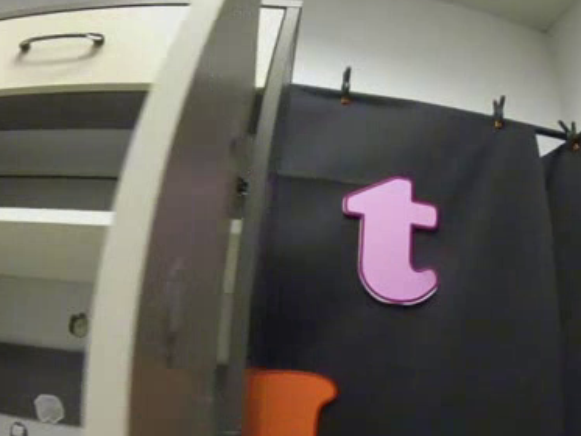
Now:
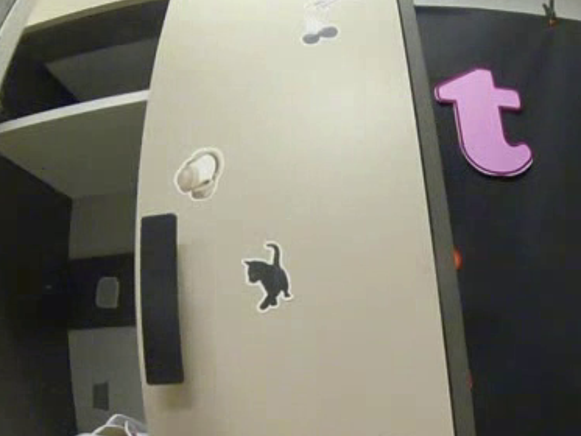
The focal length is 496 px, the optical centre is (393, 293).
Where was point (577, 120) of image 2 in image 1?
[495, 245]
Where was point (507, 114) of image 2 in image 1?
[418, 233]
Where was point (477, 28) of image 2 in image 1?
[411, 126]
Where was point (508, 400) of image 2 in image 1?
out of view
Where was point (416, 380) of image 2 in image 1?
out of view
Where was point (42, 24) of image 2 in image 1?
out of view
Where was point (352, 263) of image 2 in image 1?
out of view
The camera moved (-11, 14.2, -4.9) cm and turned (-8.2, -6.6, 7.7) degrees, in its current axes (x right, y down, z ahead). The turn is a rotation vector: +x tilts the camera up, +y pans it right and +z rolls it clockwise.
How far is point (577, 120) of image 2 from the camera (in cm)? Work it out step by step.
In image 1: (495, 245)
Lens distortion: too large to triangulate
Estimated depth ≈ 94.7 cm
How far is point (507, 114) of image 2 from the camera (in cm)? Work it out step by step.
In image 1: (418, 233)
Lens distortion: too large to triangulate
Estimated depth ≈ 95.1 cm
